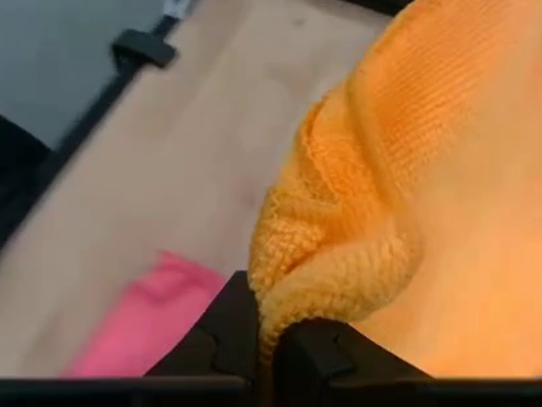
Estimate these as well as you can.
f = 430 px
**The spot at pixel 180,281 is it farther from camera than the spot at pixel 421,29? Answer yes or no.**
Yes

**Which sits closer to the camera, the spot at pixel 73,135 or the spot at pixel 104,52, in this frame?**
The spot at pixel 73,135

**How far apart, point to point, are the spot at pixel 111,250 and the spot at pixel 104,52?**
21.9 centimeters

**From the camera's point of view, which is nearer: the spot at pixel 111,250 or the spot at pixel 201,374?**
The spot at pixel 201,374

